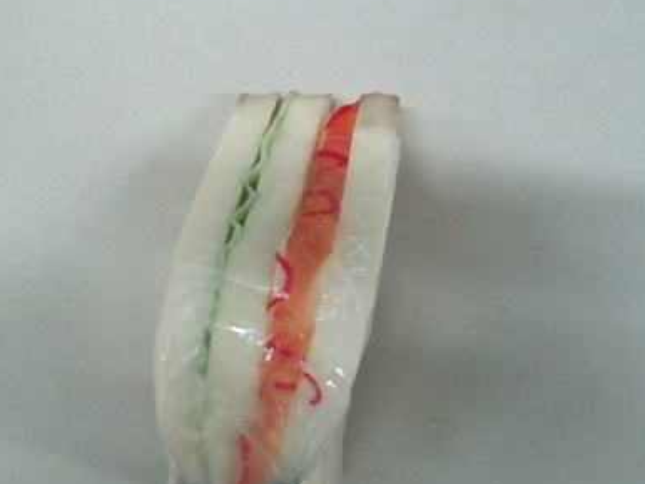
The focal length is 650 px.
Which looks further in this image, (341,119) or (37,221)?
(37,221)

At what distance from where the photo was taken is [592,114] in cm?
19.6

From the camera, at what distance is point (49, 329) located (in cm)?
22.1

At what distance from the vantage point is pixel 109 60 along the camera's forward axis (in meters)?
0.196

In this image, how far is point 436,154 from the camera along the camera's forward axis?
7.92 inches

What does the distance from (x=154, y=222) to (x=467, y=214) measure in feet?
0.328

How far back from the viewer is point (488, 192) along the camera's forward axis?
204 mm

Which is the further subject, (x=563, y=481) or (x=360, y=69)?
(x=563, y=481)

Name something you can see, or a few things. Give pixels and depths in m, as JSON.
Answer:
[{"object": "sandwich", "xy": [288, 317], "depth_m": 0.139}, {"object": "tray", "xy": [622, 199], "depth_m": 0.203}]

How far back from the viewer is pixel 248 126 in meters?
0.182

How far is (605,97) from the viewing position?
195 mm

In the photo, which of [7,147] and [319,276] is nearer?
[319,276]

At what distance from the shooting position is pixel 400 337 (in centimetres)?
21.8

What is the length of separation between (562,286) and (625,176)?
39 mm

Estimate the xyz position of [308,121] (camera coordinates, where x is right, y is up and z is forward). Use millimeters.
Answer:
(-4, 33, 182)

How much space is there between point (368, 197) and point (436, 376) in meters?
0.089

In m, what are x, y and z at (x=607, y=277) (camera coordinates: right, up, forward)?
(0.091, -0.012, 0.210)

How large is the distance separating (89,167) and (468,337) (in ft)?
0.445
